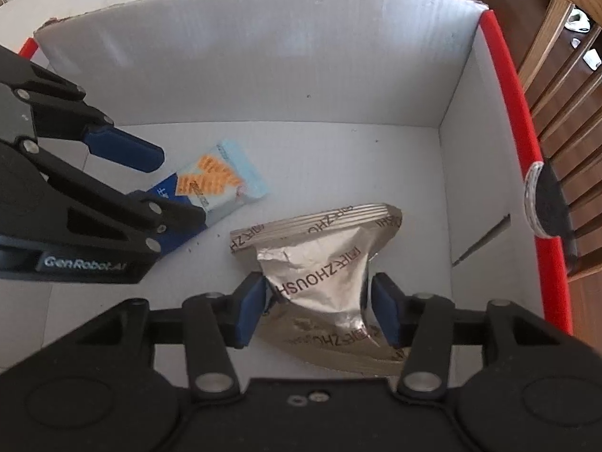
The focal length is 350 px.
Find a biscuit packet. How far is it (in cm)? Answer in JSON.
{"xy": [313, 260], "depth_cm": 14.2}
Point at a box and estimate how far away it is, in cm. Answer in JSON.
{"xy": [355, 95], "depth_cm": 21.5}
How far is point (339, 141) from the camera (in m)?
0.235
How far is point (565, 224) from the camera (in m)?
0.533
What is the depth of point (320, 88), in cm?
21.1
